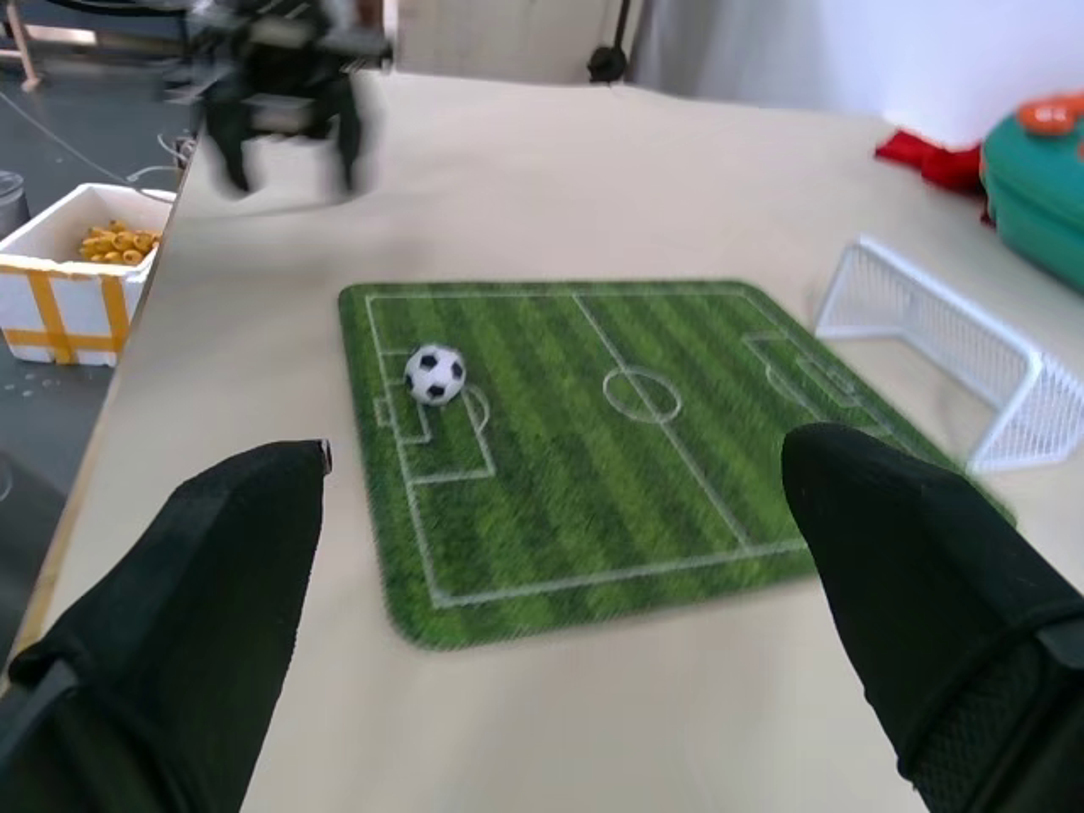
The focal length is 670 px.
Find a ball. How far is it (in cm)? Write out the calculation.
Location: (437, 371)
Edges: (403, 375), (466, 375)
Size in the image = 466 - 403 = 63 px
Actual size ~ 2.4 cm
Depth = focal length * actual size / size in the image = 670 * 2.4 / 63 = 25.5 cm
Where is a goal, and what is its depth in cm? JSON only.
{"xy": [949, 365], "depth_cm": 34.5}
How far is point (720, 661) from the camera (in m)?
0.187
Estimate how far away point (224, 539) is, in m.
0.069
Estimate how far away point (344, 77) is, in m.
0.287
